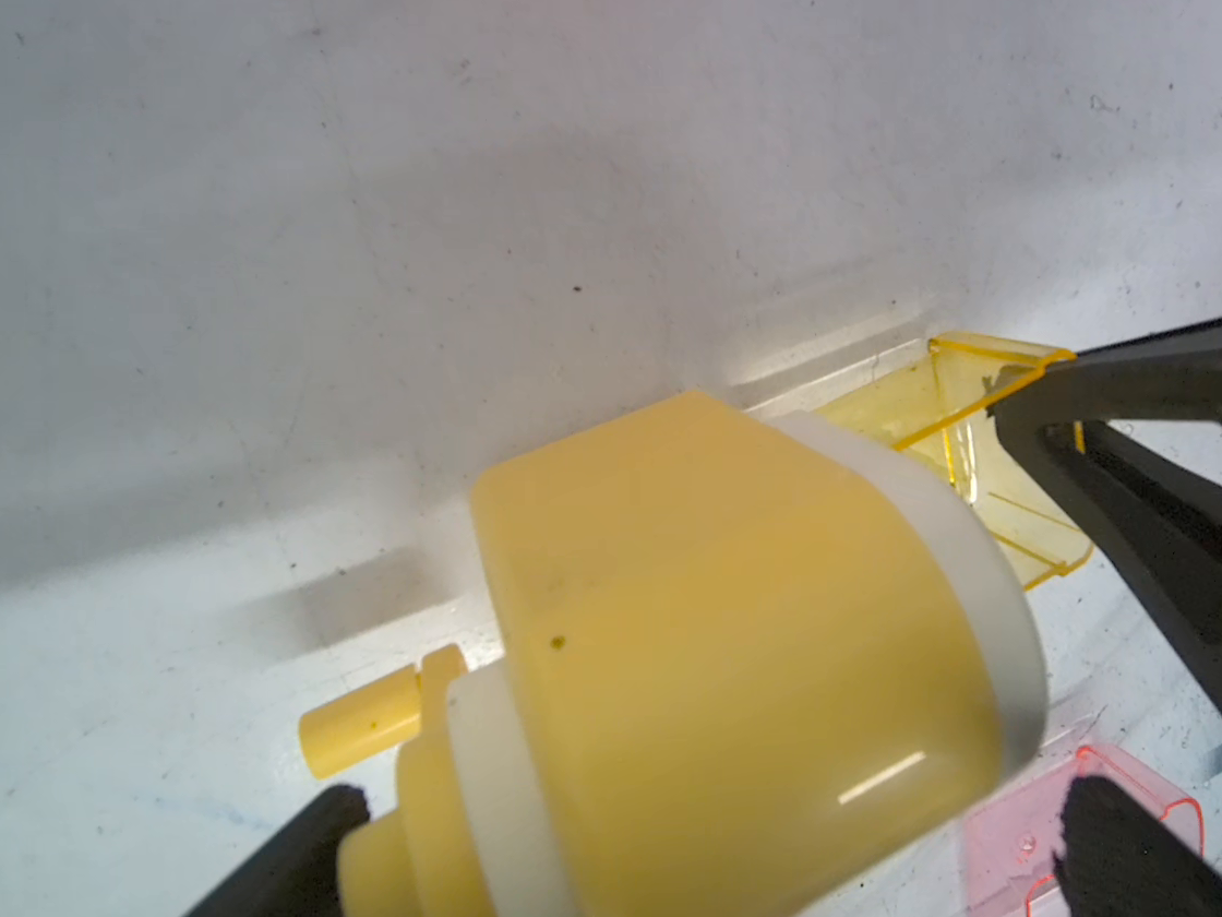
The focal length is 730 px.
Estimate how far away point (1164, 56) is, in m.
0.189
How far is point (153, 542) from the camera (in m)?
0.123
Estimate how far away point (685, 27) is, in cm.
13.9
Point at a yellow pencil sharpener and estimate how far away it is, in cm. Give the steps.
Position in the image: (738, 644)
Endpoints: (339, 883), (958, 496)
Size in pixels = √((958 - 339)² + (883 - 496)²) = 730 px
True size ≈ 8.2 cm
Depth = focal length · true size / size in pixels = 730 · 8.2 / 730 = 8.2 cm
